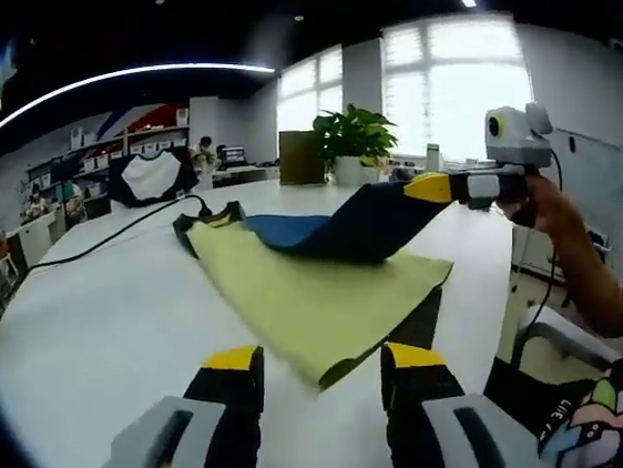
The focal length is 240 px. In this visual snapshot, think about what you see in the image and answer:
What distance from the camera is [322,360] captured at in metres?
0.130

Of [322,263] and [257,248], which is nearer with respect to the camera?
[322,263]

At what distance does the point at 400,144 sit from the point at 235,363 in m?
2.737

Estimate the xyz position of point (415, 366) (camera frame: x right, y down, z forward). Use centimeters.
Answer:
(4.3, 5.5, 7.9)

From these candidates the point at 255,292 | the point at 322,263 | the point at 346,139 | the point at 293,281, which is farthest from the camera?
the point at 346,139

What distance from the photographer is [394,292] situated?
213mm

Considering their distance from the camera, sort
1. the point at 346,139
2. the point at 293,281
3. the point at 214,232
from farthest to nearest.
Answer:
the point at 346,139, the point at 214,232, the point at 293,281

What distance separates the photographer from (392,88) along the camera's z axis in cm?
223.0

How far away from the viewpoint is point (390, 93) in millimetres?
2275

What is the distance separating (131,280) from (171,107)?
540.7 centimetres

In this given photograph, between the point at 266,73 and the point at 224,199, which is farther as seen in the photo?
the point at 266,73

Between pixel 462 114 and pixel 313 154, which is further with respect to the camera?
pixel 462 114

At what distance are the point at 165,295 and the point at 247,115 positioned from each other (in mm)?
5697

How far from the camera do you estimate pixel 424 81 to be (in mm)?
1920

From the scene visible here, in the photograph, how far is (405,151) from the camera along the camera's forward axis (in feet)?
7.761

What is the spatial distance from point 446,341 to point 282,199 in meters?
0.626

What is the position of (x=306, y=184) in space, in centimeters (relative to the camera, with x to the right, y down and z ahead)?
(-2.4, -22.3, 104.0)

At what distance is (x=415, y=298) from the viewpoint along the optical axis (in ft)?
0.652

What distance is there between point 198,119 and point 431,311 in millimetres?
5518

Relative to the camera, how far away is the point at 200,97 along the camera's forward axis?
13.636ft

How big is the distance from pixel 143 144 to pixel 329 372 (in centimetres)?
528.3

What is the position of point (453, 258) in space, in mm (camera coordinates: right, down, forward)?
(198, 33, 281)

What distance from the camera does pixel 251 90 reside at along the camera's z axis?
4602mm
